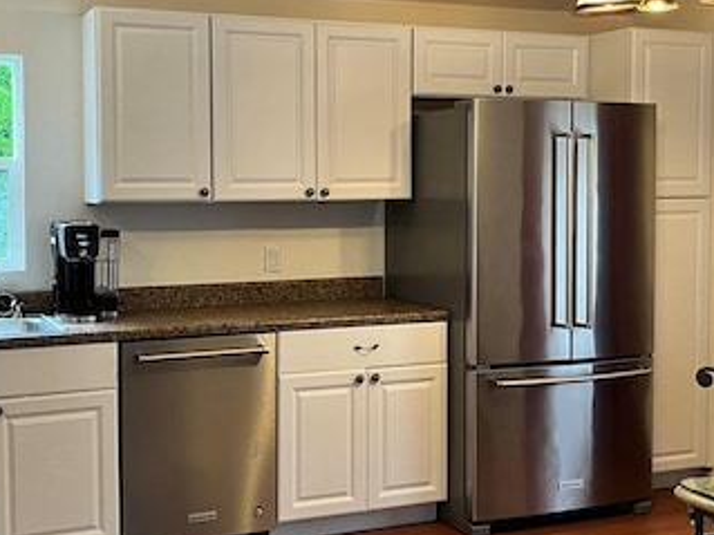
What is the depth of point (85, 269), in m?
3.91
